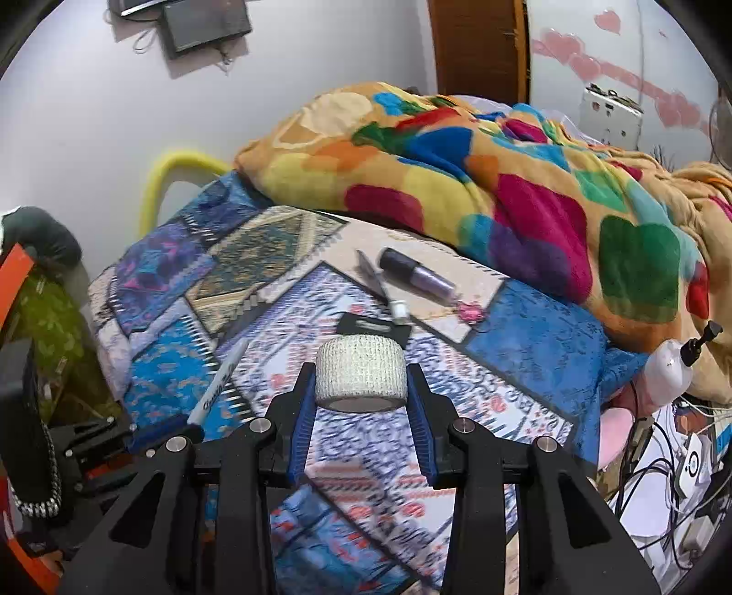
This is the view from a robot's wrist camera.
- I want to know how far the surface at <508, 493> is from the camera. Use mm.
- Seen from the camera, the surface at <508, 493> lies at a depth of 154 millimetres.
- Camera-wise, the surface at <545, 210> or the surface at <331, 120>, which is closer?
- Of the surface at <545, 210> and the surface at <331, 120>, the camera is closer to the surface at <545, 210>.
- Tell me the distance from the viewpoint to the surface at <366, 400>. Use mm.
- In this image, the depth of the surface at <366, 400> is roughly 97 millimetres.
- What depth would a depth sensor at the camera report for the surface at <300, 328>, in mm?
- The camera sees the surface at <300, 328> at a depth of 288 millimetres.
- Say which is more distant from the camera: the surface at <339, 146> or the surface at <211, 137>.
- When the surface at <339, 146> and the surface at <211, 137> are compared by camera distance, the farther is the surface at <211, 137>.
